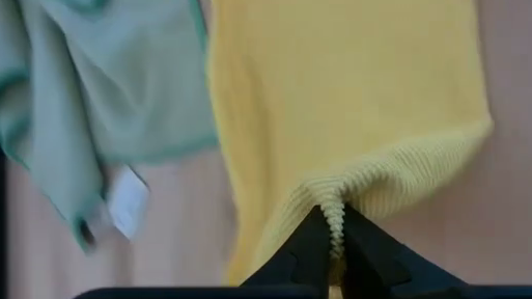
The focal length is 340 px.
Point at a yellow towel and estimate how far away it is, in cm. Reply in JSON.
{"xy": [344, 65], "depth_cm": 16.4}
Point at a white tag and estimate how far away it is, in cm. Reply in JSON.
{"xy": [128, 197], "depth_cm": 25.8}
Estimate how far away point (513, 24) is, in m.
0.132
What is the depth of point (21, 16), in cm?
32.3
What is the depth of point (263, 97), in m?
0.186
